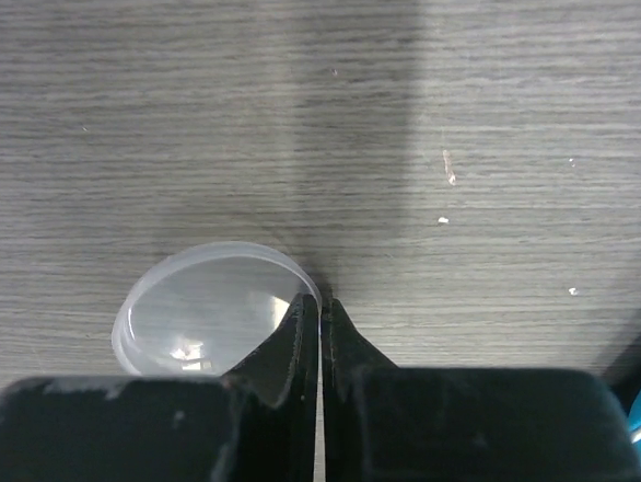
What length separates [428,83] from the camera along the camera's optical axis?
105 mm

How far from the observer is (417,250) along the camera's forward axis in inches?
5.38

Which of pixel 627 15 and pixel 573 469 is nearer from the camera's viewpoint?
pixel 573 469

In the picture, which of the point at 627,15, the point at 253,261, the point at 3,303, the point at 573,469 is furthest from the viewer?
the point at 3,303

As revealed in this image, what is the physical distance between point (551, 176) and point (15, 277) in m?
0.18

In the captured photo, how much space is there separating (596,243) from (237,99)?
115 mm

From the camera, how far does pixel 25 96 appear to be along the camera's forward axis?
0.11m

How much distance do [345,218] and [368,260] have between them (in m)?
0.02

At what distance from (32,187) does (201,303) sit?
2.50 inches

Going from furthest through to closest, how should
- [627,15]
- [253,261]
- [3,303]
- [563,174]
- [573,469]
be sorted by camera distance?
1. [3,303]
2. [253,261]
3. [563,174]
4. [627,15]
5. [573,469]

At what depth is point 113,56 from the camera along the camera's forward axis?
0.349ft

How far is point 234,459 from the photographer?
31 millimetres

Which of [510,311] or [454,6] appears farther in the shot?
[510,311]

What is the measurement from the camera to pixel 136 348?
0.16 meters

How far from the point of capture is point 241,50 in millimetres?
104

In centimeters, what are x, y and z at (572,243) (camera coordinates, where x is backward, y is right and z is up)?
(-13.1, 7.8, -0.1)

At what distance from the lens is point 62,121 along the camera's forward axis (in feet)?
0.39

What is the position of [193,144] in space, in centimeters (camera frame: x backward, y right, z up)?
(-11.9, -3.5, 2.7)

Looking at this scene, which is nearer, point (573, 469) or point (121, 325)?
point (573, 469)

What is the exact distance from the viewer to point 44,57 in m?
0.11

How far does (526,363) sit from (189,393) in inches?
6.56

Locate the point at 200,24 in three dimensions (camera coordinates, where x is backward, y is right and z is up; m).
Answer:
(-0.101, -0.028, 0.050)
